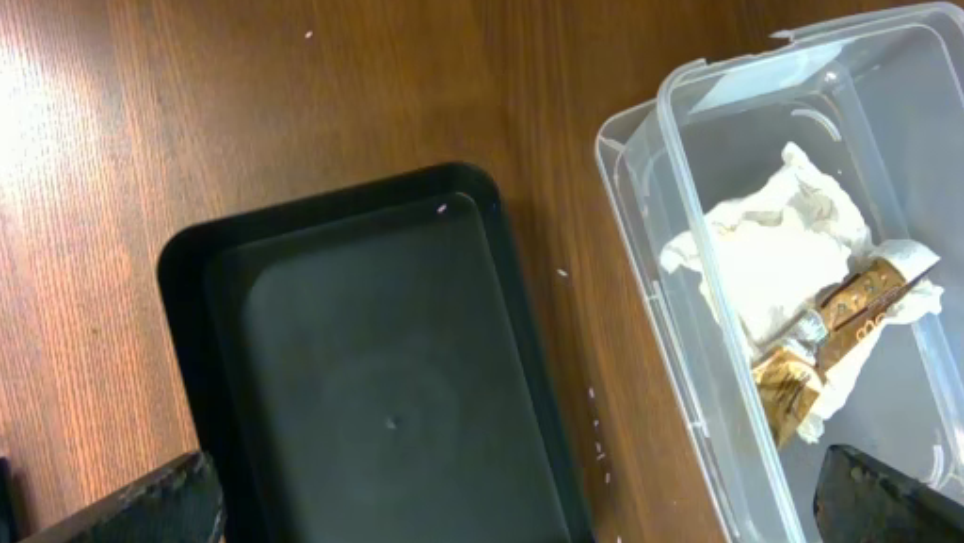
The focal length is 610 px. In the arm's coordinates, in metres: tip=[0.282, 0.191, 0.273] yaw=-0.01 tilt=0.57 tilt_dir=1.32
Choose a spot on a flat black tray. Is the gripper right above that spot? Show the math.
Flat black tray: pixel (392, 434)
Going straight down, the gripper lands at: (454, 364)
Gap right in the image ≈ -0.036 m
Gap up in the image ≈ -0.041 m
Image right, in the arm's axes = (cos(yaw), sin(yaw)) = (cos(-0.01), sin(-0.01)) = (1.000, -0.010)
Image up, in the arm's axes = (-sin(yaw), cos(yaw)) = (0.010, 1.000)
Move = gap right × image right + gap up × image up = -0.036 × (1.000, -0.010) + (-0.041) × (0.010, 1.000) = (-0.036, -0.041) m
Goal = tip + move = (0.282, 0.191) + (-0.036, -0.041) = (0.246, 0.150) m
Distance to move = √((-0.036)² + (-0.041)²) = 0.055 m
Lined up (within 0.02 m)? 0.055 ≥ 0.02, so no
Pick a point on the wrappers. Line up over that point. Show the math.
Wrappers: pixel (806, 283)
Going straight down, the gripper lands at: (454, 364)
Gap right in the image ≈ 0.213 m
Gap up in the image ≈ 0.050 m
Image right, in the arm's axes = (cos(yaw), sin(yaw)) = (cos(-0.01), sin(-0.01)) = (1.000, -0.010)
Image up, in the arm's axes = (-sin(yaw), cos(yaw)) = (0.010, 1.000)
Move = gap right × image right + gap up × image up = 0.213 × (1.000, -0.010) + 0.050 × (0.010, 1.000) = (0.213, 0.048) m
Goal = tip + move = (0.282, 0.191) + (0.213, 0.048) = (0.495, 0.239) m
Distance to move = √(0.213² + 0.048²) = 0.218 m
Lined up to begin with (within 0.02 m)? 0.218 ≥ 0.02, so no
